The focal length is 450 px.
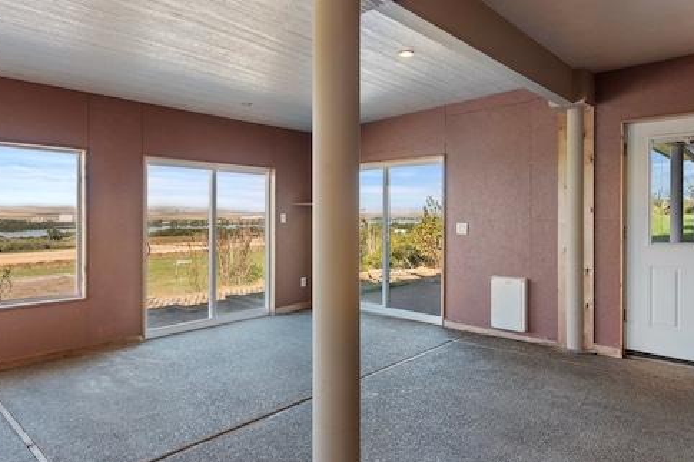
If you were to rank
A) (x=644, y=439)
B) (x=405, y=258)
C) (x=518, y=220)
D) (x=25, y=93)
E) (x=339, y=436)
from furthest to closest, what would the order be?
1. (x=405, y=258)
2. (x=518, y=220)
3. (x=25, y=93)
4. (x=644, y=439)
5. (x=339, y=436)

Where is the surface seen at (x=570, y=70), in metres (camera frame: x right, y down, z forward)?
(2.00, -1.45, 4.15)

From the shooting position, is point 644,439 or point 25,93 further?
point 25,93

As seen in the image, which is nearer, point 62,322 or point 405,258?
point 62,322

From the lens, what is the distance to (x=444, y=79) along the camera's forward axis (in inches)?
173

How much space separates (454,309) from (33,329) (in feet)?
14.5

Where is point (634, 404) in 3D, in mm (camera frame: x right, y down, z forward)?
(1990, 1199, 3325)

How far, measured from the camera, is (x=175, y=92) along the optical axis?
450 cm

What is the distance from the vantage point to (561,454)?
2637mm

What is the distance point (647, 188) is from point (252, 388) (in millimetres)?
3878

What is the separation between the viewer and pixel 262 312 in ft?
20.1

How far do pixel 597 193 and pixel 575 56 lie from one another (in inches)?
52.8

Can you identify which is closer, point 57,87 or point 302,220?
point 57,87

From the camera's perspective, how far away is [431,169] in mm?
5696

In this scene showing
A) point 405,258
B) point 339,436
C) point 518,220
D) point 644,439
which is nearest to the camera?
point 339,436

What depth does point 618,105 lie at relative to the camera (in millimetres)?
4320

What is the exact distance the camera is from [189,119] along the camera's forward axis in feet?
17.2

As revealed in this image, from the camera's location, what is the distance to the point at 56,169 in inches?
170

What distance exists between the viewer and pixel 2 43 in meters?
3.14

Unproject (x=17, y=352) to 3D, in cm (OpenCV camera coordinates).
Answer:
(-301, 111, 402)

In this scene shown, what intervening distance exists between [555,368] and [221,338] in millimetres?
3312

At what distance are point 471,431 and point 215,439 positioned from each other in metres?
1.56

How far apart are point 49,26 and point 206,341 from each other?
3259mm
